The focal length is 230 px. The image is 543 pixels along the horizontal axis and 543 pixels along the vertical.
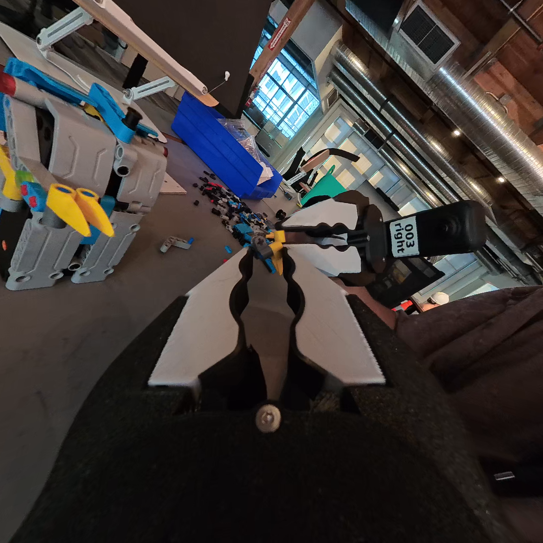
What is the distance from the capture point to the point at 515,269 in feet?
15.72

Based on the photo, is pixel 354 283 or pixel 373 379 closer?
pixel 373 379

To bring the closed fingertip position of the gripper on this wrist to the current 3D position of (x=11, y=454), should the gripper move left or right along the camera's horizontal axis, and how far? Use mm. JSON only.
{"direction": "left", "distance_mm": 115}

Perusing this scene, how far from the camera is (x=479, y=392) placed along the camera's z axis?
0.926ft

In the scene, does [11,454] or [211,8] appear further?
[211,8]

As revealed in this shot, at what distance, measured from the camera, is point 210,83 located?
0.46 meters

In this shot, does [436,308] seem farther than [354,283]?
Yes

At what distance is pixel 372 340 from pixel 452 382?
0.36 m

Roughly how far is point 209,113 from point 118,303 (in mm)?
556

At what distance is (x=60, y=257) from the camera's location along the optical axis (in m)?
0.14

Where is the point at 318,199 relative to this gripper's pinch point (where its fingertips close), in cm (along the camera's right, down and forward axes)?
(5.6, -7.2, 12.2)

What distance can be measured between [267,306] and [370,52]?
19.808 ft

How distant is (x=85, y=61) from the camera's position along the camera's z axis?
7.671 ft

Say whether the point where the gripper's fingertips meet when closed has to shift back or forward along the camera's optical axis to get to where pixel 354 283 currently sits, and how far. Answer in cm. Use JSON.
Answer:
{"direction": "forward", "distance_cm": 5.6}

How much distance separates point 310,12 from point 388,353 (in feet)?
21.42

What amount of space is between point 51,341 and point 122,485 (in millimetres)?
141

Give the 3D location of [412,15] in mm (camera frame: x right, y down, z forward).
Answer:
(1593, -2893, 2579)

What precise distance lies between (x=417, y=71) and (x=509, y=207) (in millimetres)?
3143

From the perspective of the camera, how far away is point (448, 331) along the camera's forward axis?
368 millimetres

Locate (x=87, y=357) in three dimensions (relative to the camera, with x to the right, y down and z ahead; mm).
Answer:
(-116, 54, 144)

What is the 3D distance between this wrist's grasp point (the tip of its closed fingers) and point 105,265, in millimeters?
129

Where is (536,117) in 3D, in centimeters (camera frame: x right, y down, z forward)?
(340.5, -197.2, 292.3)

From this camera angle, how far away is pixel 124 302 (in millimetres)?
186

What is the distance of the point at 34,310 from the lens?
14.1 centimetres

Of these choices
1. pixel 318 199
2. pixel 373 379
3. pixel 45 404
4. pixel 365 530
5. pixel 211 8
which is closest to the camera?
pixel 365 530

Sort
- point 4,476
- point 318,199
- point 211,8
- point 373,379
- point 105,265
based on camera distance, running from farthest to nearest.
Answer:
point 211,8
point 318,199
point 105,265
point 4,476
point 373,379

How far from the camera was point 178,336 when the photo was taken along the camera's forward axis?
0.08 meters
